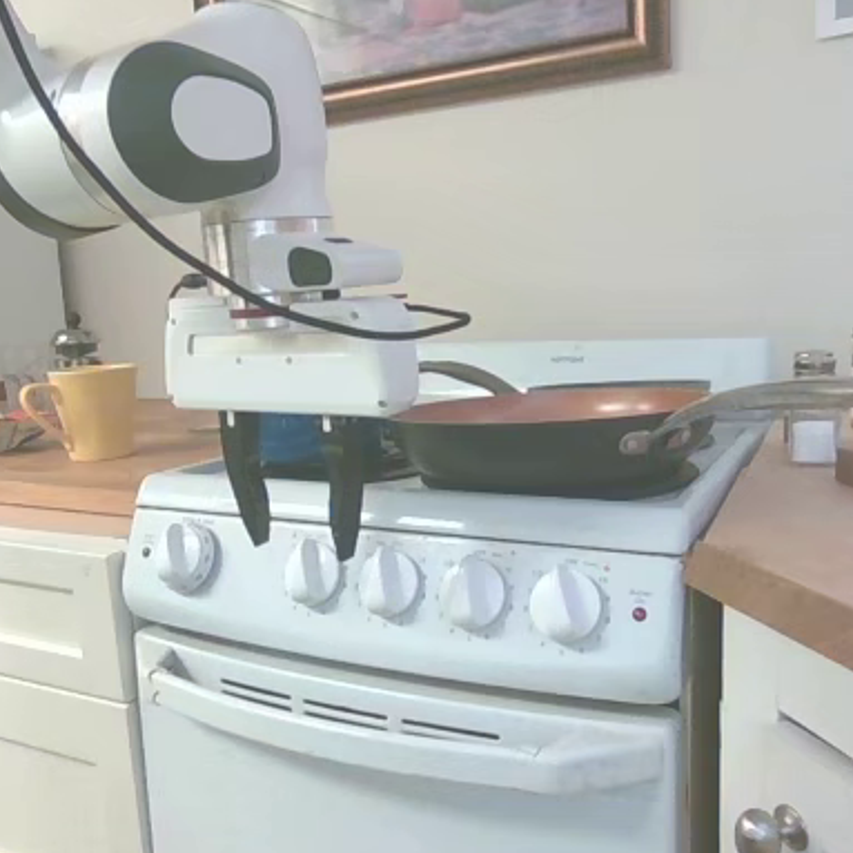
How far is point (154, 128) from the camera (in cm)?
45.5
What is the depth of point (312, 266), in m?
0.53
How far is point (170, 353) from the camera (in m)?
0.63
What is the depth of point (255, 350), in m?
0.59
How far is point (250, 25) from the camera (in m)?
0.52
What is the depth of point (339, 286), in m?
0.52
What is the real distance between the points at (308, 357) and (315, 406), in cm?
3.2
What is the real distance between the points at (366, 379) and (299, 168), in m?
0.14
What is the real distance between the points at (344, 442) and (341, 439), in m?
0.002
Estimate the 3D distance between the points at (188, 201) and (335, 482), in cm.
19.9
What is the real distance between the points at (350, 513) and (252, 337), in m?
0.13
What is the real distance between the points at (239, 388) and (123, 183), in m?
0.17
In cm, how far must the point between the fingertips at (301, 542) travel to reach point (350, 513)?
5.4
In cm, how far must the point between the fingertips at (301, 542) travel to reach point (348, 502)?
6.0
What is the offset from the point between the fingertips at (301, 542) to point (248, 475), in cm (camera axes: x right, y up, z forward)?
-3.9, 4.6, 0.6
